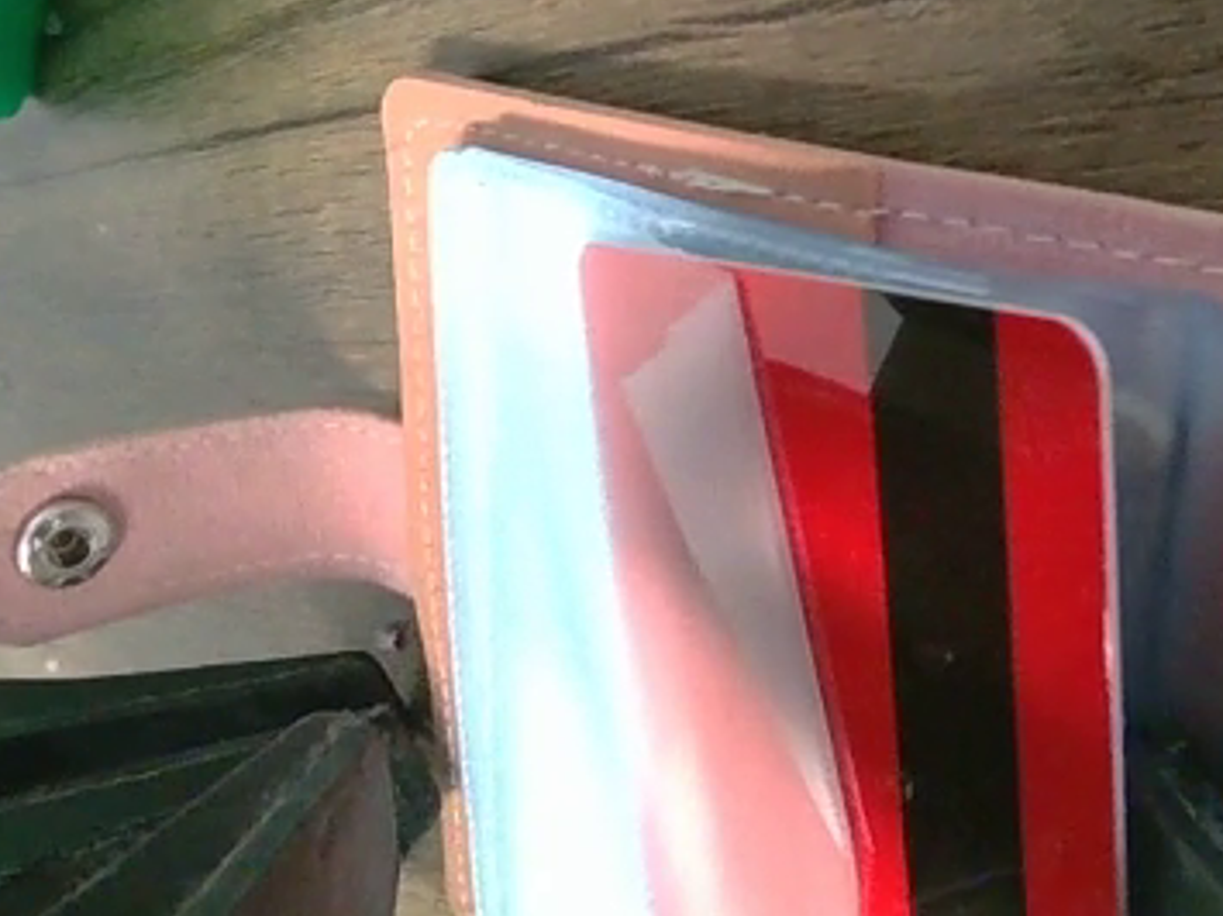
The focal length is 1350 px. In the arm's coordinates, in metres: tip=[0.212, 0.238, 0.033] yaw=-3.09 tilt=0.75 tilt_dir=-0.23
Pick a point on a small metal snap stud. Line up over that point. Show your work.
Small metal snap stud: at (70, 538)
Spot straight below the gripper: (792, 766)
Error right in the image ≈ -0.076 m
Error up in the image ≈ 0.002 m
Image right, in the arm's axes = (cos(yaw), sin(yaw)) = (cos(-3.09), sin(-3.09)) = (-0.999, -0.052)
Image up, in the arm's axes = (-sin(yaw), cos(yaw)) = (0.052, -0.999)
Move = error right × image right + error up × image up = -0.076 × (-0.999, -0.052) + 0.002 × (0.052, -0.999) = (0.076, 0.002) m
Goal = tip + move = (0.212, 0.238) + (0.076, 0.002) = (0.288, 0.240) m
Length of the move = √(0.076² + 0.002²) = 0.076 m
Lined up to begin with (within 0.02 m)? 0.076 ≥ 0.02, so no
